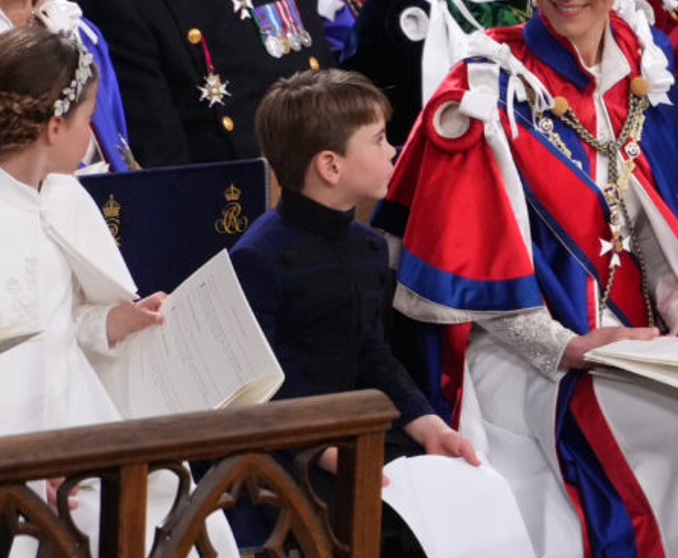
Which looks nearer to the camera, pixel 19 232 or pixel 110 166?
pixel 19 232

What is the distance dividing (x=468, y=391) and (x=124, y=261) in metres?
0.92

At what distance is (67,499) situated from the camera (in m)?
6.47

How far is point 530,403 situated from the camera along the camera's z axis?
9.06 m

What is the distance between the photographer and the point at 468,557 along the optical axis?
316 inches

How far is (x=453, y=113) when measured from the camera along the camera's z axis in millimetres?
9101

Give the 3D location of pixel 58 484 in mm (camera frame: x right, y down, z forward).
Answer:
(-499, 365, 7372)

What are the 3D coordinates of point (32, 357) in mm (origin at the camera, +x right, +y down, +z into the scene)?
(-564, 145, 7628)

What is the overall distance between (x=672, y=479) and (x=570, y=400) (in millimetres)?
337

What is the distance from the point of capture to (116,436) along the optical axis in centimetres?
642

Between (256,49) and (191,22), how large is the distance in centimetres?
23

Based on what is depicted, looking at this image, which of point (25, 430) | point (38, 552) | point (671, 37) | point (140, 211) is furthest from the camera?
point (671, 37)

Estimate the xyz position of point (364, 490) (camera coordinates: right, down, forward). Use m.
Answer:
(0.04, 0.35, 6.87)

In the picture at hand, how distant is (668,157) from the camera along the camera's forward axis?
955 cm

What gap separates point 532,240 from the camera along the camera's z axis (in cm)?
928

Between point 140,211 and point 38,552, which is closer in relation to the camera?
point 38,552

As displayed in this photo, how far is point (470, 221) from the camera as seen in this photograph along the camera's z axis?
905cm

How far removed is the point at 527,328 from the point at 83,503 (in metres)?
1.65

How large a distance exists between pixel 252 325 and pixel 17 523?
1.10 meters

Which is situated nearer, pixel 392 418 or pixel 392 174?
pixel 392 418

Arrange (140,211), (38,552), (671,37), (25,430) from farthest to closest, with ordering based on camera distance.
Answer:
(671,37) > (140,211) > (25,430) > (38,552)

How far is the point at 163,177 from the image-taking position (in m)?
8.94

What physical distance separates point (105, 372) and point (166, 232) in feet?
3.30
